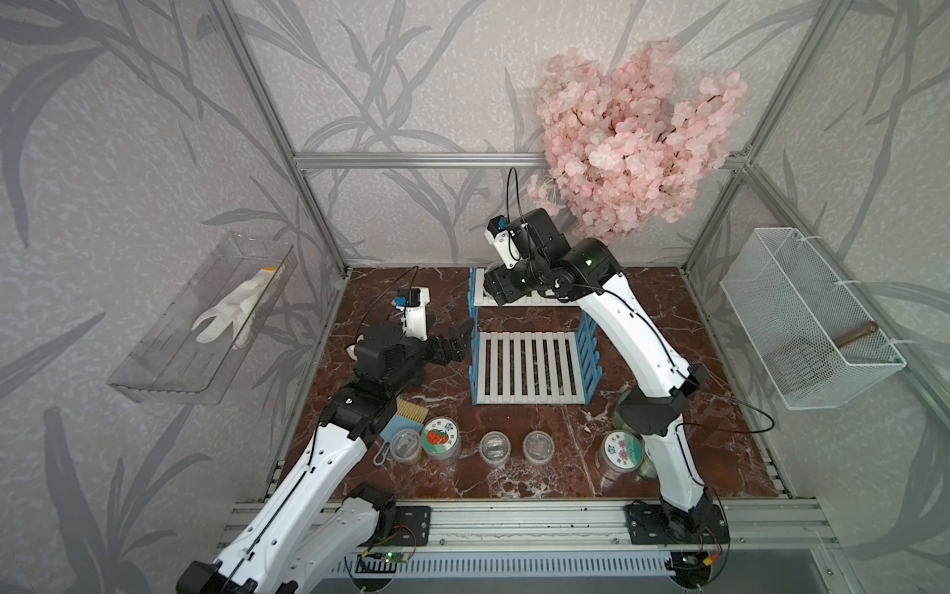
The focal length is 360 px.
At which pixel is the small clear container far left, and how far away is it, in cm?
(405, 445), 80.0 cm
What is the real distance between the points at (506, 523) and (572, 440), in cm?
23.2
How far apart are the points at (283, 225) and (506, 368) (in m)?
0.70
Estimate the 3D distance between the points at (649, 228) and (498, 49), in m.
0.69
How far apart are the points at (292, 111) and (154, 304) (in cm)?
54.1
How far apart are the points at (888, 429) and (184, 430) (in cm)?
125.6
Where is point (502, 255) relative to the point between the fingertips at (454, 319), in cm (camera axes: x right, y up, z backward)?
9.5, 11.9, 7.4
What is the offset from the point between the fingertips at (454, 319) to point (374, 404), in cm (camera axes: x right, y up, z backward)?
-8.9, -11.0, 20.1
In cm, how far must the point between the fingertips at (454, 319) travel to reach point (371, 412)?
25.8
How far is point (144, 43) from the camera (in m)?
0.58
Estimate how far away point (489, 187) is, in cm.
104.6
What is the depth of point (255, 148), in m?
0.85
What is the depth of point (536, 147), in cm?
95.9
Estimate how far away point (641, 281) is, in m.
1.19
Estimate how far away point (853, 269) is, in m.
0.70
